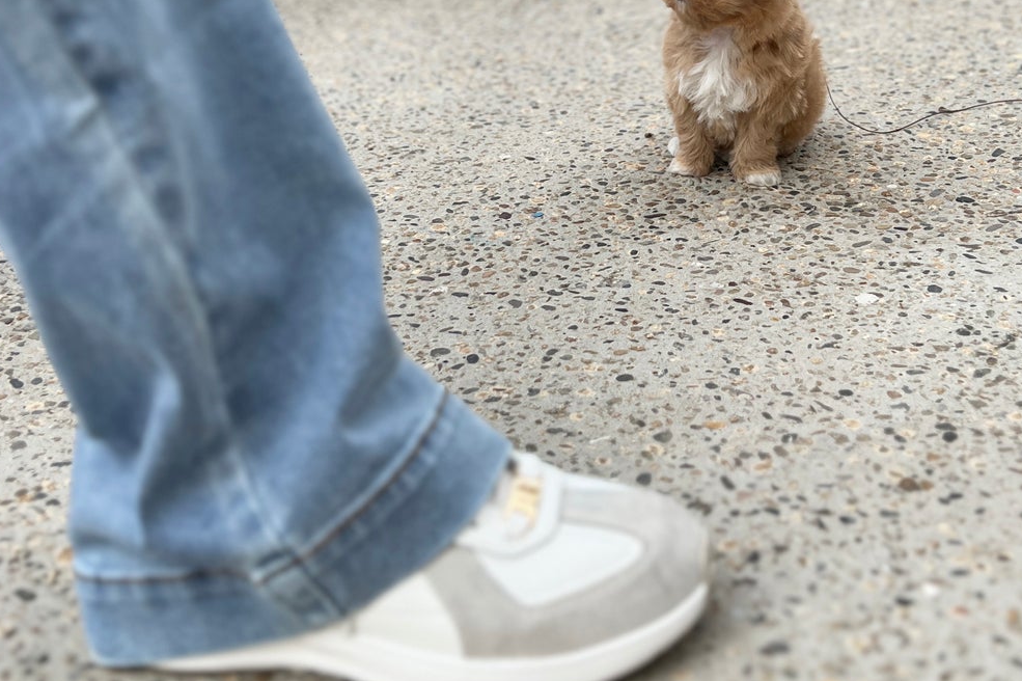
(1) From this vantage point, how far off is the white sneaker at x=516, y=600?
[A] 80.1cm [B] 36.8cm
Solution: [A]
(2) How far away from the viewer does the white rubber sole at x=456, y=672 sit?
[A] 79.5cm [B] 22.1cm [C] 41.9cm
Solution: [A]
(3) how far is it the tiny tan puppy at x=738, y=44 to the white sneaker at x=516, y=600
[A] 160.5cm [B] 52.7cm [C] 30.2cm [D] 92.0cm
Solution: [B]
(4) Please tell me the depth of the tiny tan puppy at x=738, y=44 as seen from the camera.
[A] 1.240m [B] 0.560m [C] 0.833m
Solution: [A]
